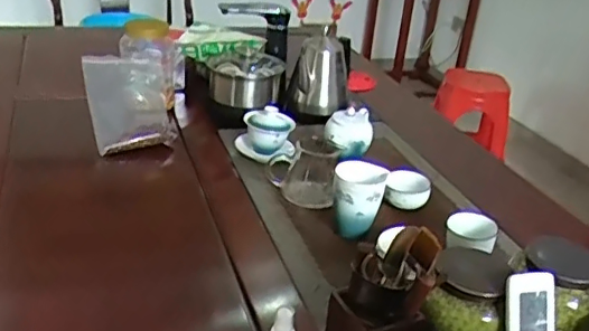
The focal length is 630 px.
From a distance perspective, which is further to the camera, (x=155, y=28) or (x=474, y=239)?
(x=155, y=28)

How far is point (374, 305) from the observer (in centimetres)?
62.6

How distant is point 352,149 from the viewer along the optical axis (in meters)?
1.131

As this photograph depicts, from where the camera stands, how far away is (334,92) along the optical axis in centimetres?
138.9

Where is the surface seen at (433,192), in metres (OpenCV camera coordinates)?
(0.249, 0.049, 1.119)

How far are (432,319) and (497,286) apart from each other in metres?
0.074

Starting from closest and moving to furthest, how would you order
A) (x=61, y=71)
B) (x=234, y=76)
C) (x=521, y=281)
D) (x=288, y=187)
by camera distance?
(x=521, y=281) < (x=288, y=187) < (x=234, y=76) < (x=61, y=71)

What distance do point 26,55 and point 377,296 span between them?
123.9cm

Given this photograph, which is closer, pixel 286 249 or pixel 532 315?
pixel 532 315

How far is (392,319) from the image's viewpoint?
0.632m

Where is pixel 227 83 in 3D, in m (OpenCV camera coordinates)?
(-0.138, -0.171, 1.299)

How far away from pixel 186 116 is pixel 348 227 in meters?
0.611

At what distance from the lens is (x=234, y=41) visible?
136.5 centimetres

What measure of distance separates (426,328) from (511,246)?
17.36 inches

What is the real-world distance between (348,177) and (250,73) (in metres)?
0.469

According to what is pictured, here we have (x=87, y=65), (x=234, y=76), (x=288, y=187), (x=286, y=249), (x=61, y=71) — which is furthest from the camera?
(x=61, y=71)

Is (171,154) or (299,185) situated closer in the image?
(299,185)

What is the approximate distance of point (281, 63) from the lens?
1.373 meters

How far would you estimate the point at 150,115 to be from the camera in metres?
1.278

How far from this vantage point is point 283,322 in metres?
0.595

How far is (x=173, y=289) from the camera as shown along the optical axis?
1.751m

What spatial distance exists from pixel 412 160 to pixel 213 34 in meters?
0.514

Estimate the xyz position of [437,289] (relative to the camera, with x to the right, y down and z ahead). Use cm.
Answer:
(14.7, 12.8, 64.6)
